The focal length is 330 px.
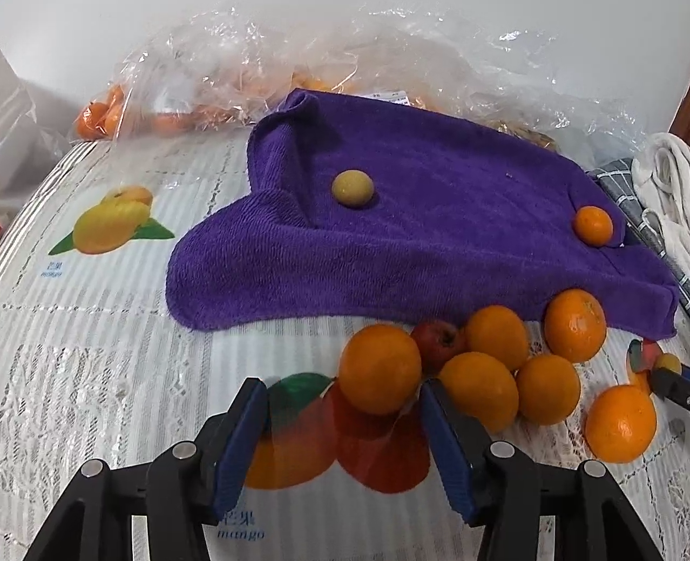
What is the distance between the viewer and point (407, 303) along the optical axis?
5.89 inches

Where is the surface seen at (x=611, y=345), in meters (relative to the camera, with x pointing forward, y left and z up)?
(0.174, -0.186, -0.042)

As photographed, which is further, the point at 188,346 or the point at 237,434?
the point at 188,346

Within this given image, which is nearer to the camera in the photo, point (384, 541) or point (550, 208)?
point (384, 541)

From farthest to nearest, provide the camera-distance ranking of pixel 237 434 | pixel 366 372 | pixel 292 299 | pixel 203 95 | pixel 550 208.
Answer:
pixel 550 208
pixel 203 95
pixel 292 299
pixel 366 372
pixel 237 434

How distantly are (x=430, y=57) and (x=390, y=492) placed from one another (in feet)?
1.270

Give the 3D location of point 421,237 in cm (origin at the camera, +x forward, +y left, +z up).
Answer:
(19.6, -4.6, 2.6)

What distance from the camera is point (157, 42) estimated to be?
0.215 m

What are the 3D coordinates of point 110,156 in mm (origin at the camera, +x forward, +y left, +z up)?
(219, 199, 109)

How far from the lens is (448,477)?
76 mm

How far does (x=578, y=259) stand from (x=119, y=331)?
313 millimetres

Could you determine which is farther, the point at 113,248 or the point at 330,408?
the point at 113,248

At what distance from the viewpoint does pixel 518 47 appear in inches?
10.72

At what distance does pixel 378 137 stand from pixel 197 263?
0.214 m

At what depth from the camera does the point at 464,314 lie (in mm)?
153

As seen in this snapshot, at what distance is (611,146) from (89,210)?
58.4 cm

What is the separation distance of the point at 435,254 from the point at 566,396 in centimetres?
8.6

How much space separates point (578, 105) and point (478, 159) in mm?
169

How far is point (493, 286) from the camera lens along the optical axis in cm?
14.9

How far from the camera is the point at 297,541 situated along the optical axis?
8.6cm

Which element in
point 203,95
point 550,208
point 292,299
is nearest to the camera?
point 292,299

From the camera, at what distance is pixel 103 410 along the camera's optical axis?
10.1 cm

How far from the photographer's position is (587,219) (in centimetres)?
23.5
